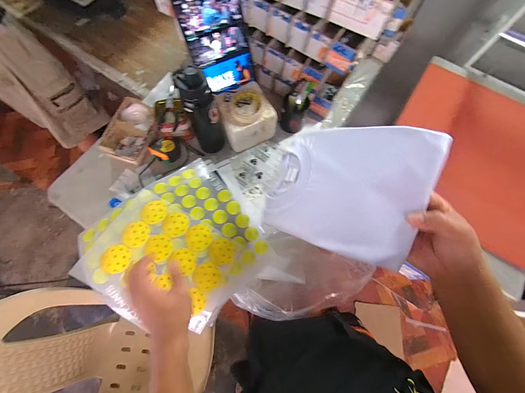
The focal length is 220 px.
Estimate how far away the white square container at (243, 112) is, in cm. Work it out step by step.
Edge pixels: (238, 88), (260, 143)
Real size ~ 17.6 cm
Size in the image = sqrt((260 - 238)**2 + (143 - 88)**2) = 59 px
Depth = focal length * real size / size in the image = 220 * 17.6 / 59 = 65.6 cm
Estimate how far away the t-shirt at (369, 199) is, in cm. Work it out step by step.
Edge pixels: (283, 149), (429, 202)
Real size ~ 23.7 cm
Size in the image = sqrt((429 - 283)**2 + (202 - 149)**2) = 155 px
Depth = focal length * real size / size in the image = 220 * 23.7 / 155 = 33.6 cm
